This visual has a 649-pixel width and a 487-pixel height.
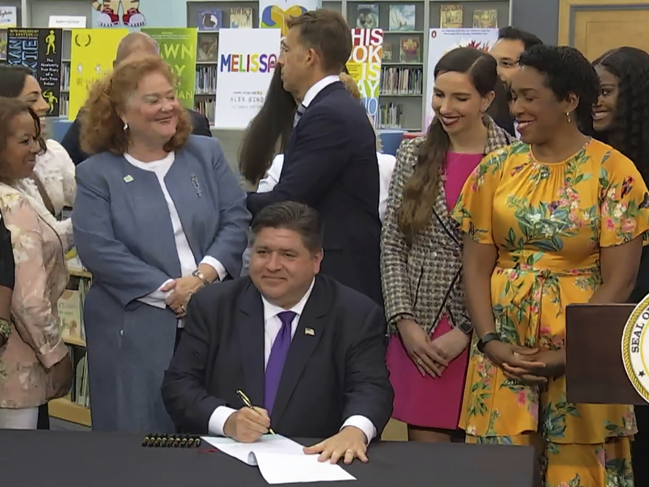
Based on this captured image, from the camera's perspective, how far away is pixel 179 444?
2317 mm

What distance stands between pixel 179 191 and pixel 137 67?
0.39 m

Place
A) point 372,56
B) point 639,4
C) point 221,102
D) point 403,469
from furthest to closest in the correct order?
point 639,4
point 372,56
point 221,102
point 403,469

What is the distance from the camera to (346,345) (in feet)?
8.83

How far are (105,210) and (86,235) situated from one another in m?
0.09

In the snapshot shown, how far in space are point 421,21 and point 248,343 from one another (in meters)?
10.6

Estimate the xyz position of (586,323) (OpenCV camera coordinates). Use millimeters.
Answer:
(560, 172, 2290)

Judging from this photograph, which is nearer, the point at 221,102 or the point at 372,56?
the point at 221,102

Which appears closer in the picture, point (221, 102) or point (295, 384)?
point (295, 384)

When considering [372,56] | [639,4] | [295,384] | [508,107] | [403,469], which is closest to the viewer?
[403,469]

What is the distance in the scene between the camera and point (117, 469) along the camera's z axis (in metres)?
2.15

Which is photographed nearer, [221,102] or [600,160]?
[600,160]

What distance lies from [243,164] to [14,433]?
1631 millimetres

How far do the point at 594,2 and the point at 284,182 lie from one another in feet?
34.3

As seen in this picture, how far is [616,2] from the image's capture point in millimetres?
12778

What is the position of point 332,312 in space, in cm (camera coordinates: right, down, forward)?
(2, 18, 272)

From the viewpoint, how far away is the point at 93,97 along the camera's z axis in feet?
10.4

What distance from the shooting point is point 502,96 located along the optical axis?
3802 millimetres

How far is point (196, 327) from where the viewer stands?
8.88ft

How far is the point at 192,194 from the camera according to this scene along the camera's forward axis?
3.16 meters

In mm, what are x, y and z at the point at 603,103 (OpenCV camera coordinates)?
(852, -427, 3274)

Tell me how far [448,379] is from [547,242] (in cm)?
53

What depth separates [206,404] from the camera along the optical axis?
2548 millimetres
